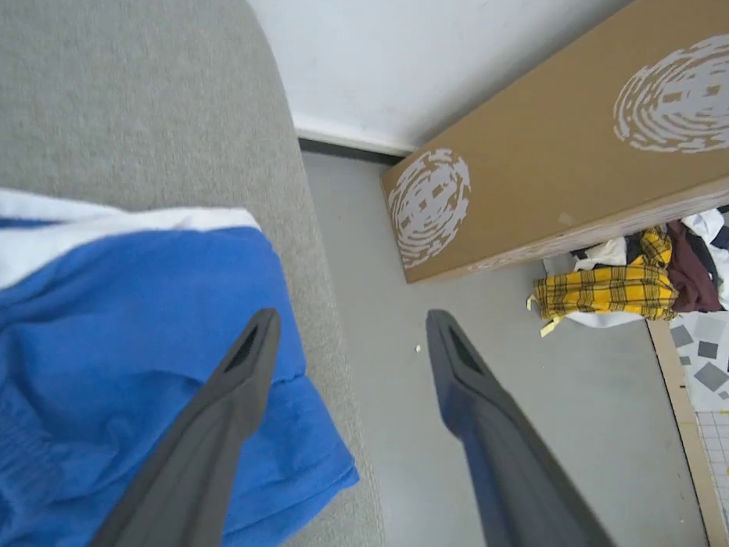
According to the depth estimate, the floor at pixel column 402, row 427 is 698 millimeters from the camera.
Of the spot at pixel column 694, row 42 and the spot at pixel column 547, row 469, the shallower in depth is the spot at pixel column 547, row 469.
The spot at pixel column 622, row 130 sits 488 millimeters from the camera.
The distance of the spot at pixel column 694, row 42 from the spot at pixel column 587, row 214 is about 220 millimeters.
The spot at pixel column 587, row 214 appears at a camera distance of 534 millimeters.
